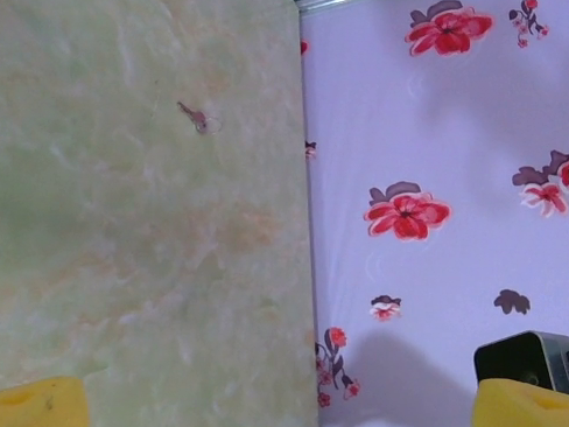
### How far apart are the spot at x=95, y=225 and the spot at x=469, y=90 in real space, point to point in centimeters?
57.5

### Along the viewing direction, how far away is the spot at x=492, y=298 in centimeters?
61.7

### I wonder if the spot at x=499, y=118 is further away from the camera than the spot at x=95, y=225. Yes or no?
yes

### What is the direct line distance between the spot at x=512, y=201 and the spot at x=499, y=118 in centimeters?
11.8

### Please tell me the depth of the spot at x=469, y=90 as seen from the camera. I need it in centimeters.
66.4

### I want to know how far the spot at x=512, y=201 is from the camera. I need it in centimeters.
62.6

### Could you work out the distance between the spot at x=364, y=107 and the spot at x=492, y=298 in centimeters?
33.2

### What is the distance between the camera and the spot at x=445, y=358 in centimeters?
62.5

